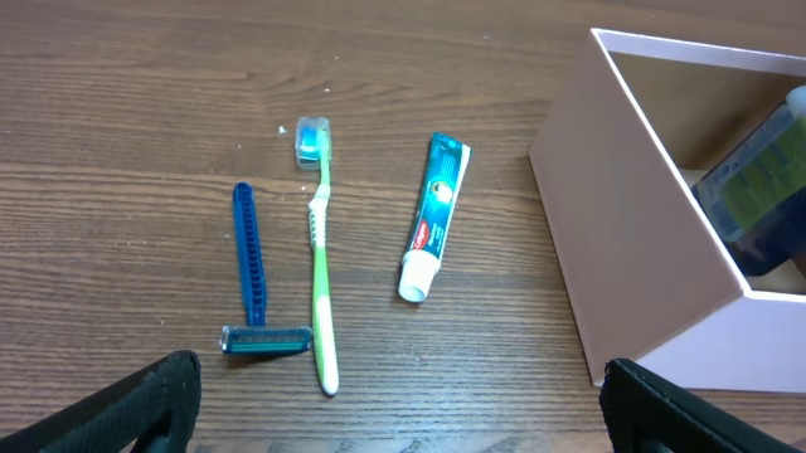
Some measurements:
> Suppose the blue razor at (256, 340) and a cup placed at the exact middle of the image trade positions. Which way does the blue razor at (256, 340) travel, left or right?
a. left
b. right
b.
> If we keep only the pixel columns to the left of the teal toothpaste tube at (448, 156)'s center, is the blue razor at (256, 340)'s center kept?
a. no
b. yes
b.
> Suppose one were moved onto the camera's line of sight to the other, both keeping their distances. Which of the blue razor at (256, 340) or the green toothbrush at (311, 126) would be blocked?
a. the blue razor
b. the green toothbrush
b.
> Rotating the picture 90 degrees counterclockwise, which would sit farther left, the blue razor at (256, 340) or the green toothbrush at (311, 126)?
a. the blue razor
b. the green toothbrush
b.
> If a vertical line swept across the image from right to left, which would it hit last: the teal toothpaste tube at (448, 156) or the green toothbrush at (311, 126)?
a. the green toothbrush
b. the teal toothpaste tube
a.
